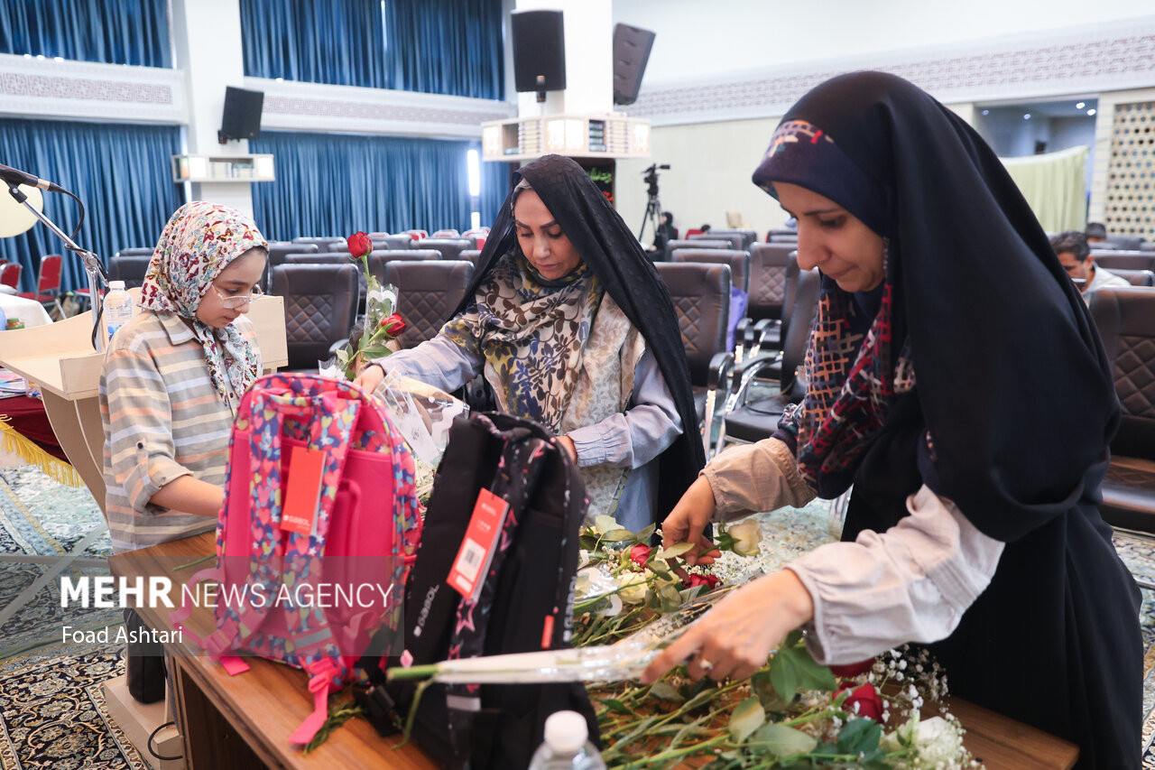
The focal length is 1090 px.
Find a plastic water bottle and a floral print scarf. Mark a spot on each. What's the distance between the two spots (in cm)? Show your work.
Plastic water bottle: at (566, 745), depth ≈ 99.0 cm
Floral print scarf: at (195, 275), depth ≈ 189.4 cm
Gap in the image plane ≈ 82.9 cm
Depth gap = 189.4 - 99.0 = 90.4 cm
Distance = √(gap in the image plane² + depth gap²) = √(82.9² + 90.4²) = 122.7 cm
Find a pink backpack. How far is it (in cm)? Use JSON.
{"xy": [309, 533], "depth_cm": 134.6}
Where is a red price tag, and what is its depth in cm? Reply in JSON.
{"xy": [478, 544], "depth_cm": 120.3}
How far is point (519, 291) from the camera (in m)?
2.172
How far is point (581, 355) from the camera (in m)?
2.057
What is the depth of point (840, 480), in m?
1.411
